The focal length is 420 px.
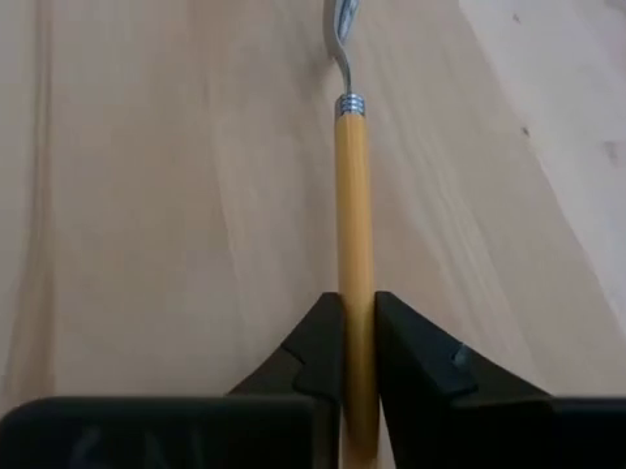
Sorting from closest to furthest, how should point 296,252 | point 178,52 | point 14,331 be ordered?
point 14,331 < point 296,252 < point 178,52

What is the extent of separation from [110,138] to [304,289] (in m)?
0.075

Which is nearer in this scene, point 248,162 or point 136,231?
point 136,231

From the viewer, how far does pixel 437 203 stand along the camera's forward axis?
15.3cm

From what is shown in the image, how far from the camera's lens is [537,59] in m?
0.215

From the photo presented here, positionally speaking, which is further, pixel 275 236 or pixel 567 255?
pixel 567 255

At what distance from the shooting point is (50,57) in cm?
13.5

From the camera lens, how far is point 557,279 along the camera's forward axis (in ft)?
0.503

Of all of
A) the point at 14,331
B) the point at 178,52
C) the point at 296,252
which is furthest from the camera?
the point at 178,52

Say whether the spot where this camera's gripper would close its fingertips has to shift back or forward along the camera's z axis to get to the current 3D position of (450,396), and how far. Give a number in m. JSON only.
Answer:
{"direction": "back", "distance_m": 0.051}

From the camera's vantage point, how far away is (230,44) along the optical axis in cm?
15.9

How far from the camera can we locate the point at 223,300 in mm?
116

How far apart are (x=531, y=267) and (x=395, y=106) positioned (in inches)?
3.18

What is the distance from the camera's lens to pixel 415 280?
0.446 ft

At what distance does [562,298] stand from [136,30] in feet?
0.592

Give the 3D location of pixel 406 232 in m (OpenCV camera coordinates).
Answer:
(0.032, -0.001, 0.143)

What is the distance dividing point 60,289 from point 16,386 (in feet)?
0.077

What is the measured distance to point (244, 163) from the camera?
0.137m

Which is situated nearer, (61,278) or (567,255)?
(61,278)

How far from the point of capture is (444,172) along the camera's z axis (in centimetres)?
16.1

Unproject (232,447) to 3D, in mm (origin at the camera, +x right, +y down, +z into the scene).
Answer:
(-7, 18, 35)

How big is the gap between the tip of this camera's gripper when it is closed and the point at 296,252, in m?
0.029

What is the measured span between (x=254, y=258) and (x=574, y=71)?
0.205m

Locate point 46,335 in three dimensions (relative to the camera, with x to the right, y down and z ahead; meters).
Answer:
(-0.064, 0.024, 0.101)

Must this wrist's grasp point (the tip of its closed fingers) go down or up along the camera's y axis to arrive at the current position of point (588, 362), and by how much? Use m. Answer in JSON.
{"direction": "down", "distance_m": 0.025}

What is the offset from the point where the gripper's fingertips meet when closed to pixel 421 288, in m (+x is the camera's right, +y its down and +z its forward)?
(0.023, -0.002, 0.026)

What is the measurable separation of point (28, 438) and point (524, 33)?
0.264 m
